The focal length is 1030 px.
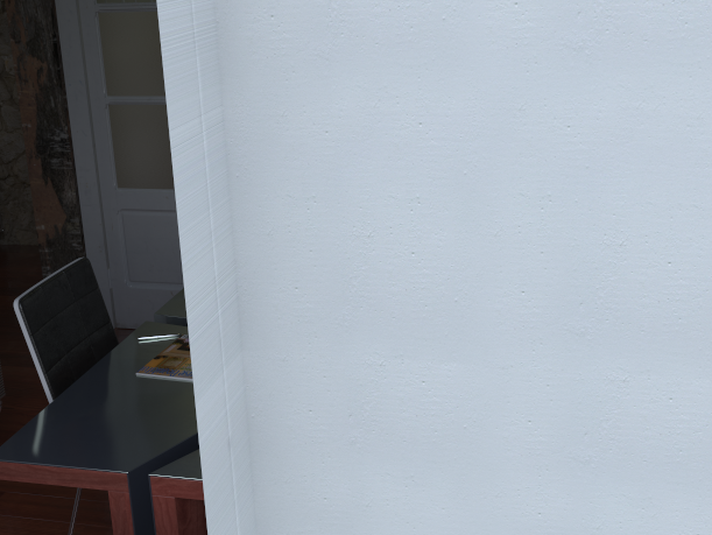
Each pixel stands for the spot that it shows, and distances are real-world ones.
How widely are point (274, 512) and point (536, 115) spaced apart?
858mm

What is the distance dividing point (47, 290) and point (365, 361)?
175 centimetres

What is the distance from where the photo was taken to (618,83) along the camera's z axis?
1481 mm

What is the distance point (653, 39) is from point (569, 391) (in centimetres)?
57

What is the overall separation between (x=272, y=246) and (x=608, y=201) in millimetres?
546

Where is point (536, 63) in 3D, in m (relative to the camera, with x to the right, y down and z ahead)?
(0.27, -0.30, 1.50)

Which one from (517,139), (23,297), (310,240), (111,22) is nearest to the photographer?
(517,139)

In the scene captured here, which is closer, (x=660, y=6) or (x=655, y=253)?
(x=660, y=6)

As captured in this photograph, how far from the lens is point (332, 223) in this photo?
5.46 ft

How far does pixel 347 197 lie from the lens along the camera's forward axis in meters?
1.64

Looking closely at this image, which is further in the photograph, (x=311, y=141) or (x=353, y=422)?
(x=353, y=422)

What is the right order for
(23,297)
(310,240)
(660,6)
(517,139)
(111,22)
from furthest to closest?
(111,22)
(23,297)
(310,240)
(517,139)
(660,6)

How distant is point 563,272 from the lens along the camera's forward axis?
5.23 feet

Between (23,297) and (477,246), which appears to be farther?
(23,297)

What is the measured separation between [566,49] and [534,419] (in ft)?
1.96

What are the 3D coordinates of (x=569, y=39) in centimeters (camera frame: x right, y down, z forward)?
(31, -33, 148)

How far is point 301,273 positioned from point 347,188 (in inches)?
6.7

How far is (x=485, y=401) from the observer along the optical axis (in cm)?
170

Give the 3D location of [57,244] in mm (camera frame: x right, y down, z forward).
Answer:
(-1502, -119, 5209)

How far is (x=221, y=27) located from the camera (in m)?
1.60

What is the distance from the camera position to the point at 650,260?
5.10ft

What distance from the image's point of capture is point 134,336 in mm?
3422

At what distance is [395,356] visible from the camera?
1714 millimetres
